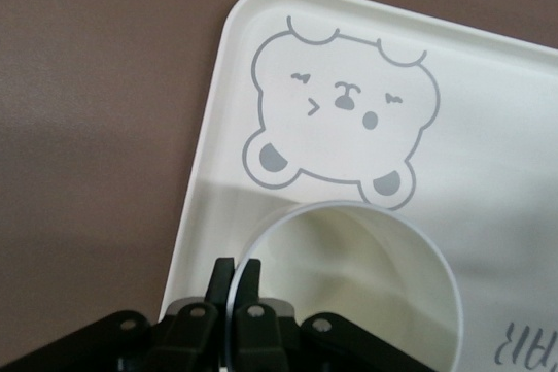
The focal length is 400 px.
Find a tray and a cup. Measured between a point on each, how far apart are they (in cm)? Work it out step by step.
Tray: at (346, 97), depth ≈ 21.1 cm
Cup: at (348, 259), depth ≈ 20.0 cm
Offset across the image ≈ 8.2 cm
Depth offset = 21.1 - 20.0 = 1.1 cm
Distance = √(offset across the image² + depth offset²) = √(8.2² + 1.1²) = 8.3 cm
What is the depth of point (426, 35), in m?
0.215
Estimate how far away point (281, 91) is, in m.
0.207
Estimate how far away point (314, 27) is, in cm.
21.0
